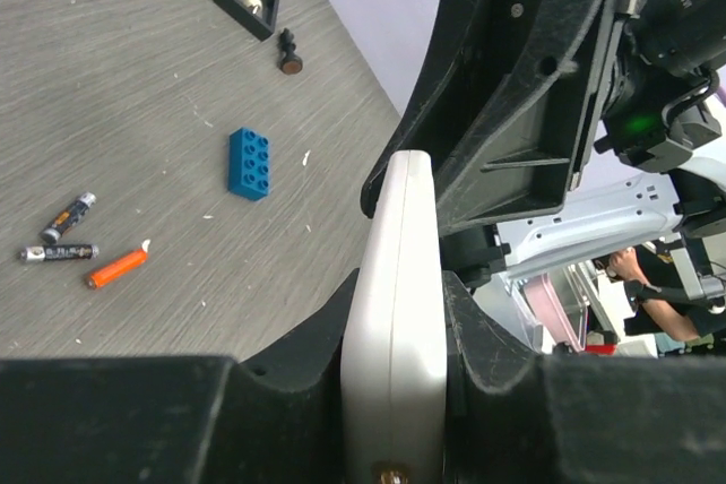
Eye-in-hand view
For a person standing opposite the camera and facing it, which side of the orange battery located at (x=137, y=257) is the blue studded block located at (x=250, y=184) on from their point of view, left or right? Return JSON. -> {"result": "left"}
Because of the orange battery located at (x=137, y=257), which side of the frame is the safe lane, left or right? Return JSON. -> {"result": "right"}
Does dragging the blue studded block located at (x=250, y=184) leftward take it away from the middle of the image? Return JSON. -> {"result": "yes"}
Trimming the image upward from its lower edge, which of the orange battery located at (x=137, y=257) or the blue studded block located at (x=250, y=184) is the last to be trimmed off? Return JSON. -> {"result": "the blue studded block"}
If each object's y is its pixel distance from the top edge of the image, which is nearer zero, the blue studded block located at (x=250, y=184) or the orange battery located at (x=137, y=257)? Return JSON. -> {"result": "the blue studded block"}
